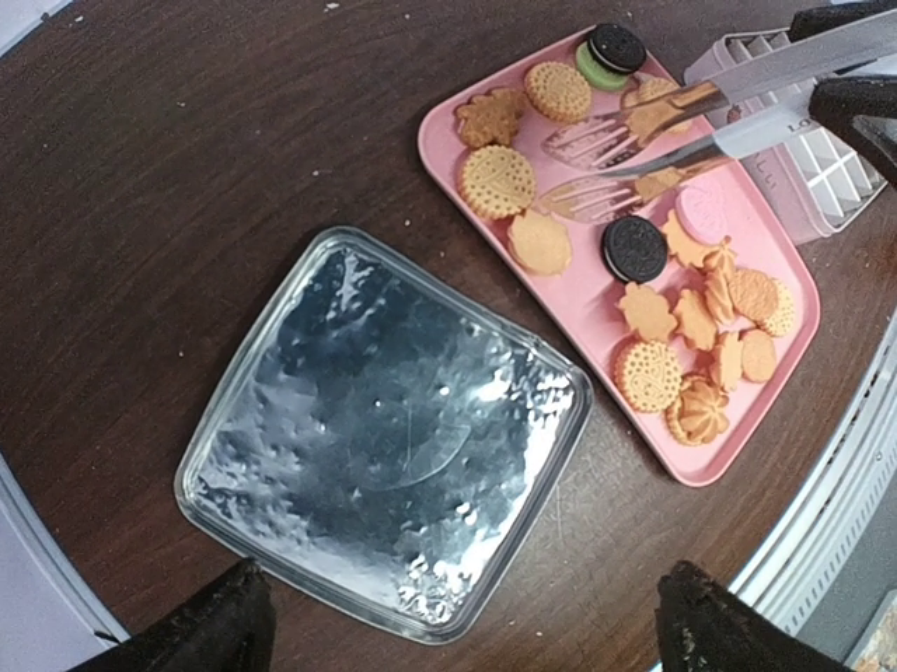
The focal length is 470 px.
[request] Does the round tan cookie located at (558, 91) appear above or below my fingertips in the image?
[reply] Above.
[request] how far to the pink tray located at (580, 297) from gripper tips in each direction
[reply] 0.070 m right; 0.000 m up; 0.208 m forward.
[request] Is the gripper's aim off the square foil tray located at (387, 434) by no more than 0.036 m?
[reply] No.
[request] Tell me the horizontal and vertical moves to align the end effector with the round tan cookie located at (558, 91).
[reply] 0.062 m right; 0.130 m up.
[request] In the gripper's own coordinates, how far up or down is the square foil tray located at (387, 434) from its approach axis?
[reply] 0.059 m down.
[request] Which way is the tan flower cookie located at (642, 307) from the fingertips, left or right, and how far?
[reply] 0.108 m right.
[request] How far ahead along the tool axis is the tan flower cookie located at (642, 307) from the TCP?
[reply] Roughly 0.200 m.
